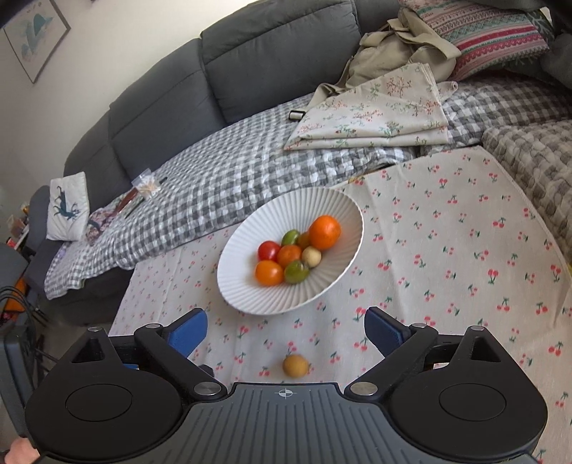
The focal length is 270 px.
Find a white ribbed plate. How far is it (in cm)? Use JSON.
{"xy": [295, 210], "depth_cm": 41.3}
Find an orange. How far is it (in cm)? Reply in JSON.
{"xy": [324, 231], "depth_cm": 31.8}
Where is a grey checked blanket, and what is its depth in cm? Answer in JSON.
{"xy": [233, 171], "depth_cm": 54.4}
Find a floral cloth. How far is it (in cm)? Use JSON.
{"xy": [394, 110], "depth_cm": 43.6}
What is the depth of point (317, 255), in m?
0.33
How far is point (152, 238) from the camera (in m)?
0.59
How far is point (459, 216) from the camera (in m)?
0.28
